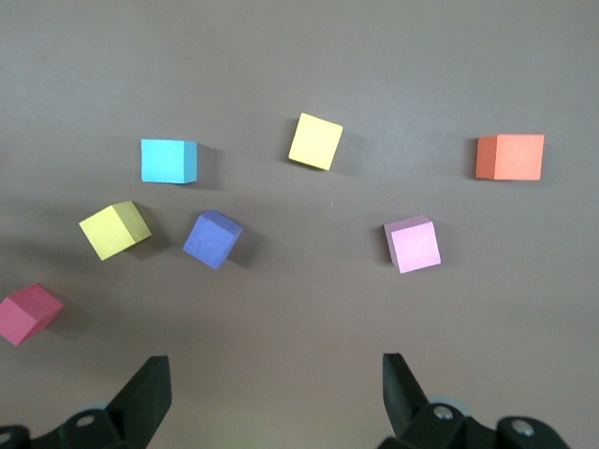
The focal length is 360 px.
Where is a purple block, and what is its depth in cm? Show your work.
Location: (212, 238)
Edge pixels: (199, 259), (224, 217)
Size in pixels = √((224 − 199)² + (259 − 217)²) = 49 px
Real size ≈ 7.2 cm
Depth = focal length × real size ÷ size in pixels = 360 × 7.2 ÷ 49 = 52.9 cm
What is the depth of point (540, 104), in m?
0.520
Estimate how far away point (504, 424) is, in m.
0.097
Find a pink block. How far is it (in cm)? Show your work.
Location: (410, 238)
Edge pixels: (406, 219), (419, 268)
Size in pixels = √((419 − 406)² + (268 − 219)²) = 51 px
Real size ≈ 7.3 cm
Depth = focal length × real size ÷ size in pixels = 360 × 7.3 ÷ 51 = 51.5 cm
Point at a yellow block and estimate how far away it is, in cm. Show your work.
Location: (316, 137)
Edge pixels: (308, 164), (322, 120)
Size in pixels = √((322 − 308)² + (164 − 120)²) = 46 px
Real size ≈ 6.0 cm
Depth = focal length × real size ÷ size in pixels = 360 × 6.0 ÷ 46 = 47.0 cm
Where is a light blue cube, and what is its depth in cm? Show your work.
Location: (169, 161)
Edge pixels: (141, 161), (197, 161)
Size in pixels = 197 − 141 = 56 px
Real size ≈ 7.7 cm
Depth = focal length × real size ÷ size in pixels = 360 × 7.7 ÷ 56 = 49.5 cm
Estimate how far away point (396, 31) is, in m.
0.513
